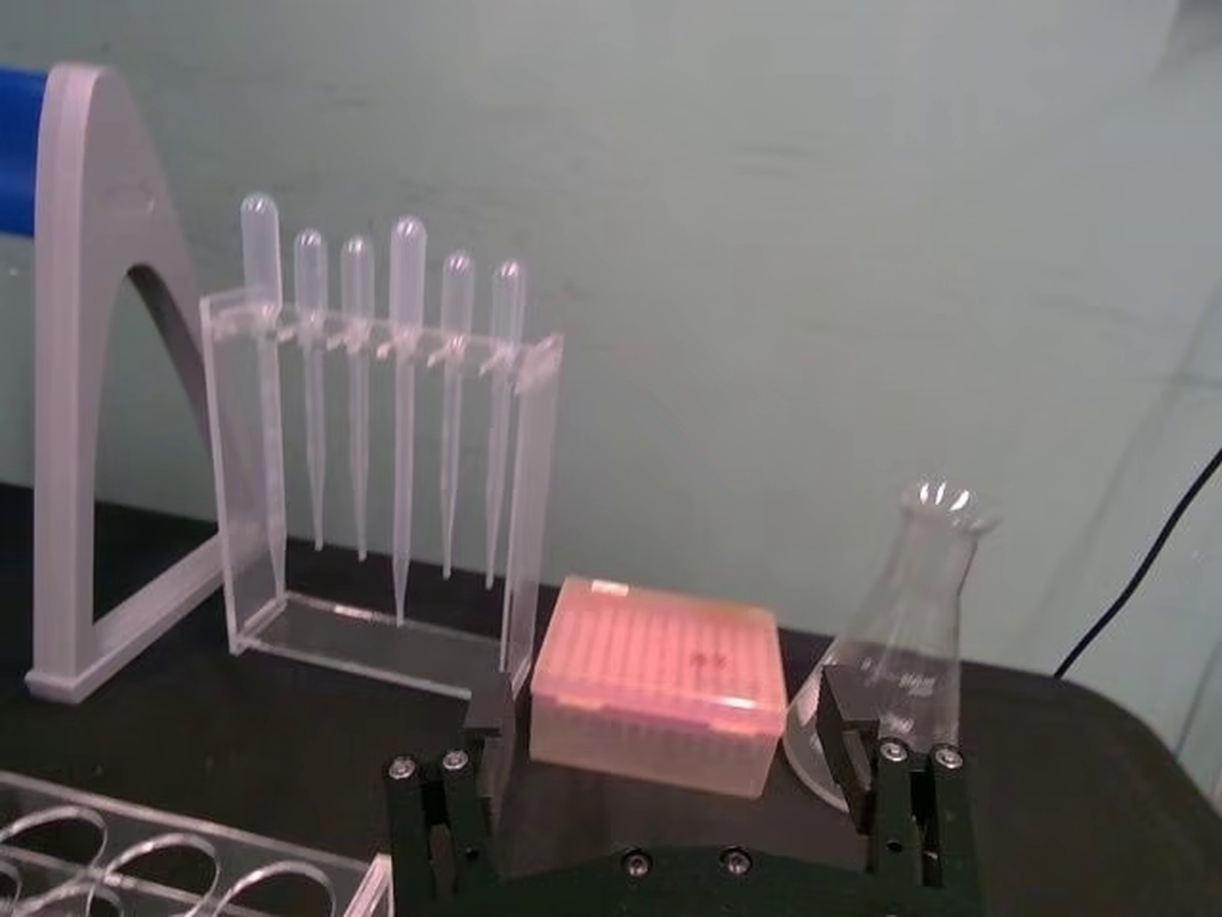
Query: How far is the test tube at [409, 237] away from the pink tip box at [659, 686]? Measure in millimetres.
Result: 223 mm
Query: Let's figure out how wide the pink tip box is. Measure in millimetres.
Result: 114 mm
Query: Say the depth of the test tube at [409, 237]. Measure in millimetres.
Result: 310 mm
